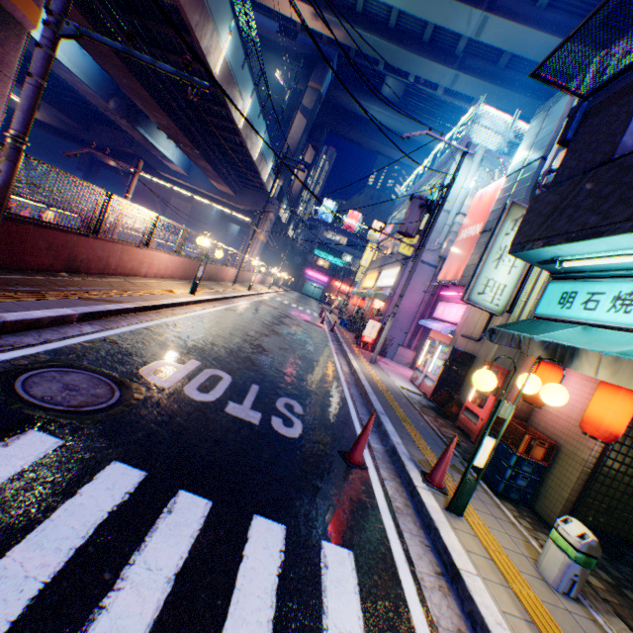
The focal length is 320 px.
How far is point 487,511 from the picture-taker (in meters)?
4.74

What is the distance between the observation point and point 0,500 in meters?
2.28

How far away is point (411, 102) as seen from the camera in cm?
3638

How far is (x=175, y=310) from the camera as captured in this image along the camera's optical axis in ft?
31.6

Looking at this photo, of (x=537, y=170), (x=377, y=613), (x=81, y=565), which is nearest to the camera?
(x=81, y=565)

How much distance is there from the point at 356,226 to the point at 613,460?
67.9 meters

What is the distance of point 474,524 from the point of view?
13.8 feet

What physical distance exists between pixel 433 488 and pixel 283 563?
9.58ft

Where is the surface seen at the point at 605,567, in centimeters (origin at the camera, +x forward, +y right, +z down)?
(463, 423, 367)

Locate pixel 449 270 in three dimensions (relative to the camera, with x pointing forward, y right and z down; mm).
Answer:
(15859, 6666, -2305)

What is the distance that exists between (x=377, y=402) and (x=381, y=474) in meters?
3.25

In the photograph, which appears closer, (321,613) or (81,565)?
(81,565)

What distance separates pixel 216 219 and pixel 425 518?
48135 millimetres

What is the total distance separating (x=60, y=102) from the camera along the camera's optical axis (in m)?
29.3

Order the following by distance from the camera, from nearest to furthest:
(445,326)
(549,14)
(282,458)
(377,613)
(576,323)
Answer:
(377,613) → (282,458) → (576,323) → (445,326) → (549,14)

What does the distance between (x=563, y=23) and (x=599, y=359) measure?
2855 centimetres

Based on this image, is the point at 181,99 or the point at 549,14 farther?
the point at 549,14

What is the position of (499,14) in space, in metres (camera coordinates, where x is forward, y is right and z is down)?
(20.83, 12.07, -19.88)

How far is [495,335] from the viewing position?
6.18 meters

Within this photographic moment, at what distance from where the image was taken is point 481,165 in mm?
16781

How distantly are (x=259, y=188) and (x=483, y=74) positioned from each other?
72.5ft

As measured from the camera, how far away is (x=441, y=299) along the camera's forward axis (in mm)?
17359

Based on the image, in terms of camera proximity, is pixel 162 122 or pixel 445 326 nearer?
pixel 445 326
